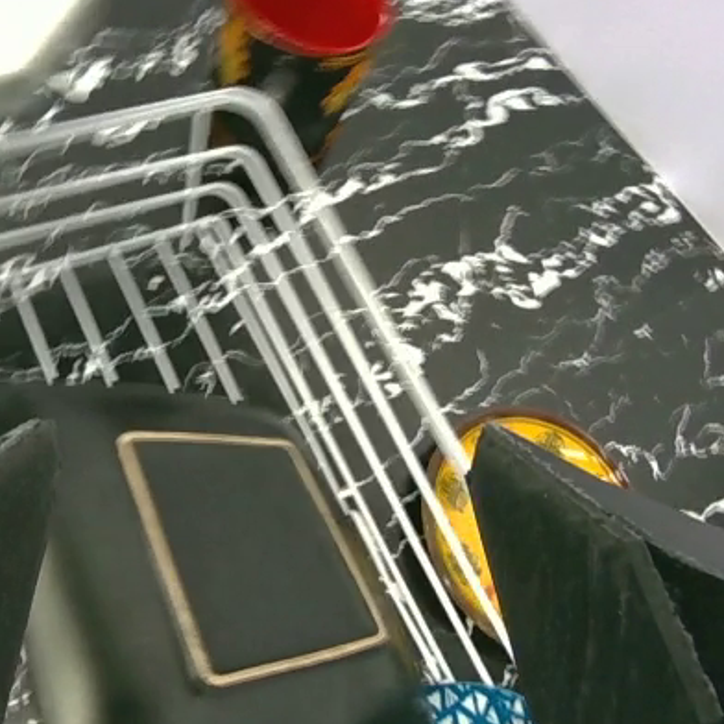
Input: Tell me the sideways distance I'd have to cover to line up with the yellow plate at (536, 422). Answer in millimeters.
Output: 178 millimeters to the right, more or less.
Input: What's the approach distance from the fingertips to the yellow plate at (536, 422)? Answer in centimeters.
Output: About 18.0 centimeters.
